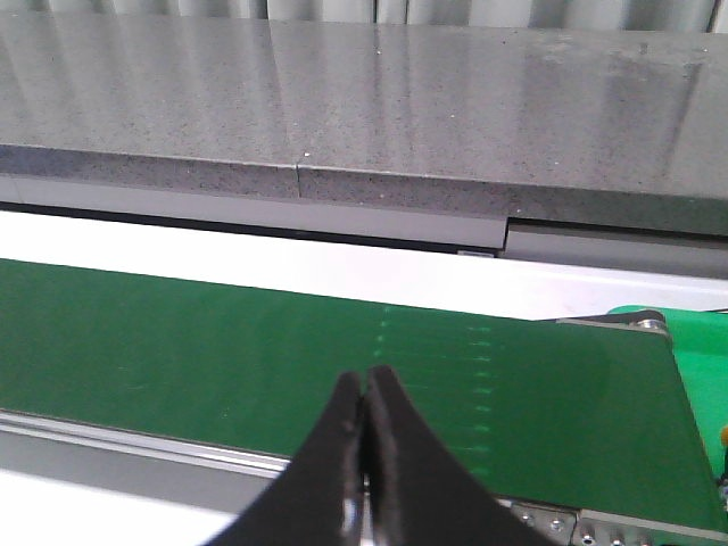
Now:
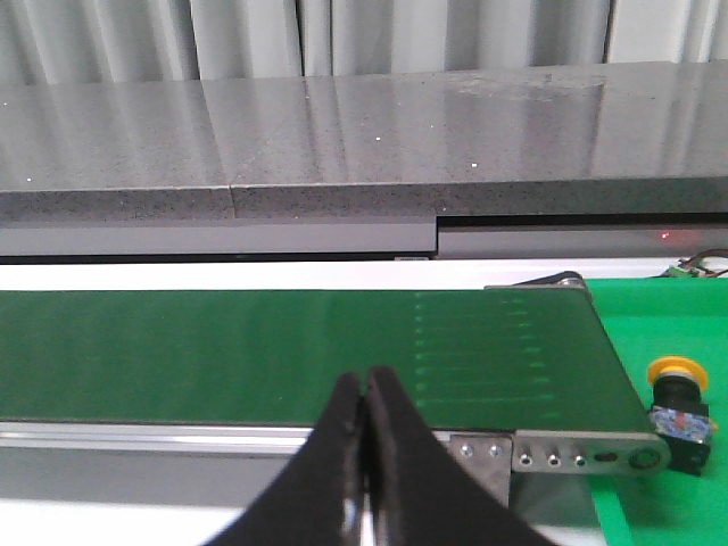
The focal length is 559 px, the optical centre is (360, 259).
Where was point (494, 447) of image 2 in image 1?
[556, 521]
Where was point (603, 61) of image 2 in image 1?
[707, 30]
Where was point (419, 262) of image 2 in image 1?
[483, 259]
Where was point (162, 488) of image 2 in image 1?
[218, 490]
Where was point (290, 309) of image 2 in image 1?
[352, 324]
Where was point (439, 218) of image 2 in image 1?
[511, 219]
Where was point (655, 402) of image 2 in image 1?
[725, 473]
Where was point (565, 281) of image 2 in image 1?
[646, 323]
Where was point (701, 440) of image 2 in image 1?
out of view
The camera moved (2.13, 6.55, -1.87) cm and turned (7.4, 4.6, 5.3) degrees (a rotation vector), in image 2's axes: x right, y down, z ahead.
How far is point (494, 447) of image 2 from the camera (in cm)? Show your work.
In image 1: (556, 521)
Lens distortion: small
With the camera's turn undone = (556, 521) rotated by (-7.4, -4.6, -5.3) degrees = (546, 588)
Parallax in y = 588 - 447 = 141 px
Pixels from centre = 588 - 259 = 329 px
Depth = (focal length * move down - pixels from centre * move ahead) / parallax = (559 * 6.55 - 329 * (-1.87)) / 141 = (3661.45 - (-615.23)) / 141 = 4276.68 / 141 = 30.3 cm
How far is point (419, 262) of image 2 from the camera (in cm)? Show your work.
In image 1: (483, 259)
Lens distortion: small
With the camera's turn undone = (483, 259) rotated by (-7.4, -4.6, -5.3) degrees = (440, 322)
Parallax in y = 322 - 262 = 60 px
Pixels from centre = 322 - 259 = 63 px
Depth = (focal length * move down - pixels from centre * move ahead) / parallax = (559 * 6.55 - 63 * (-1.87)) / 60 = (3661.45 - (-117.81)) / 60 = 3779.26 / 60 = 63.0 cm
